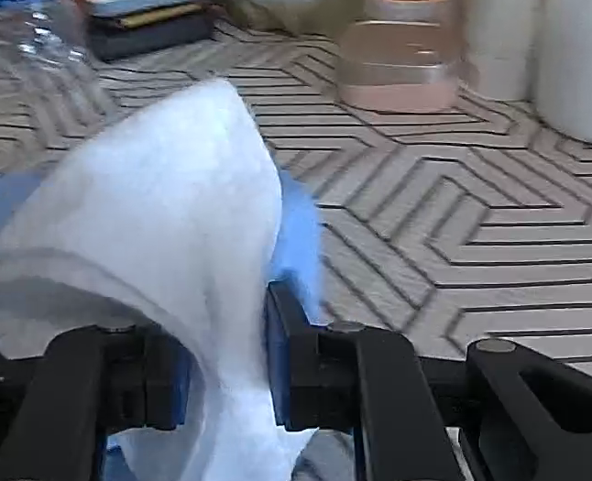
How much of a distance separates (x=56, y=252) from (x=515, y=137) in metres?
0.279

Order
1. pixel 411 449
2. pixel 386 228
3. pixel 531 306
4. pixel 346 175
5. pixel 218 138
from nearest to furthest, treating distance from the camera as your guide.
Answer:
pixel 411 449, pixel 218 138, pixel 531 306, pixel 386 228, pixel 346 175

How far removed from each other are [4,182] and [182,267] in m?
0.098

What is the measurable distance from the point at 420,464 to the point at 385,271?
0.197 metres

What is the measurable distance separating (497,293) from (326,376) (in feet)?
0.536

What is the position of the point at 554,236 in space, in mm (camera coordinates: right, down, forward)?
(108, 1, 272)

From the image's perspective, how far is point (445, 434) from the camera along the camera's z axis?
0.240ft

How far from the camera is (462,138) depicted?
34.2 centimetres

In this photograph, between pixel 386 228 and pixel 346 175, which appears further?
pixel 346 175

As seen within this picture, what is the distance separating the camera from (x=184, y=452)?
0.121 metres

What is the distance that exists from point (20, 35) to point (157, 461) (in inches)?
15.52

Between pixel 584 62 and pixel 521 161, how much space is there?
59 mm

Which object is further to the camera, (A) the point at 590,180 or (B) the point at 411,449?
(A) the point at 590,180

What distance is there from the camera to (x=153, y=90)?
1.359 ft

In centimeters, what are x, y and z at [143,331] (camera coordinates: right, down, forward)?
(-2.5, 1.5, 11.0)

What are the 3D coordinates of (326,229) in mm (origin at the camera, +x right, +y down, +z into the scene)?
(13, -4, 286)

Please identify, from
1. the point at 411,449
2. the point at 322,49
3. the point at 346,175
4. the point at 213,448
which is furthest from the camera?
the point at 322,49

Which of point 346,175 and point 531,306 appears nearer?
point 531,306

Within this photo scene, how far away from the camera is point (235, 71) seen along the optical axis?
428 millimetres

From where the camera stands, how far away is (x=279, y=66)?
43.2 centimetres

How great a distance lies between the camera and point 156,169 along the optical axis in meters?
0.127

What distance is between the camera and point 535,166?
1.043ft

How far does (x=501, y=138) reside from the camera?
0.340 metres
